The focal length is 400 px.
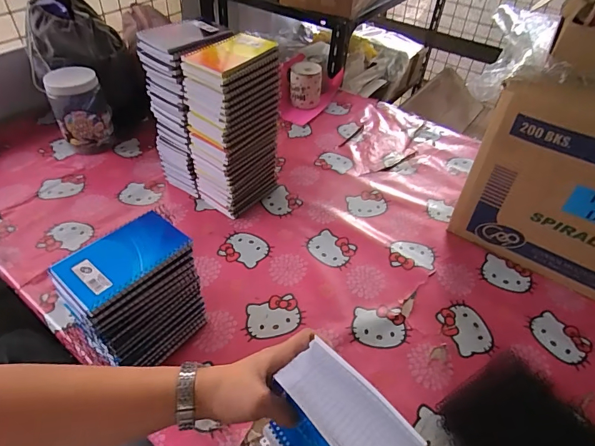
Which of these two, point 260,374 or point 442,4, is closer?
point 260,374

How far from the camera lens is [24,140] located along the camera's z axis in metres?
0.89

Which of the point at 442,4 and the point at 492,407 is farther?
the point at 442,4

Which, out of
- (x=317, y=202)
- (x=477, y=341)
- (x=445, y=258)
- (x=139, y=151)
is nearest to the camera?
(x=477, y=341)

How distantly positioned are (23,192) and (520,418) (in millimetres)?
905

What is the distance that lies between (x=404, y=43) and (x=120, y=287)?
5.353 ft

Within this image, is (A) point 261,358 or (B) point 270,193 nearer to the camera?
(A) point 261,358

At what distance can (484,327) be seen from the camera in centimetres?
60.5

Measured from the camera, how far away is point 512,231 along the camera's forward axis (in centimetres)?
66.7

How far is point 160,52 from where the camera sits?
61.5cm

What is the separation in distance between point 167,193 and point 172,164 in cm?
6.0

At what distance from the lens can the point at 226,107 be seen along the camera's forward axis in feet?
1.94

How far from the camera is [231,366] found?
0.39 metres

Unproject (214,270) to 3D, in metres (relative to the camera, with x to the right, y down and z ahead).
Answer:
(-0.137, 0.078, 0.666)

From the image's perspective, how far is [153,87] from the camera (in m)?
0.68

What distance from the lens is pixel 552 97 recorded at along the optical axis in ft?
1.69

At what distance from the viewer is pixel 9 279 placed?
0.64m

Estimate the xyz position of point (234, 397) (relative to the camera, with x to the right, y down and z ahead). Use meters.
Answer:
(-0.057, 0.157, 0.363)

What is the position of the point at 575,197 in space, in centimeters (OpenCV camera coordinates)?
(39.3, -3.7, 57.0)

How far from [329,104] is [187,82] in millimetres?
532

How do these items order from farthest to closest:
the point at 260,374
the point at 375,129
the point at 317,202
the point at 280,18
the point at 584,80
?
the point at 280,18 > the point at 375,129 > the point at 317,202 > the point at 584,80 > the point at 260,374

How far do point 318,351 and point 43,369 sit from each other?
0.818ft

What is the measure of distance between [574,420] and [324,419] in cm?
36.7
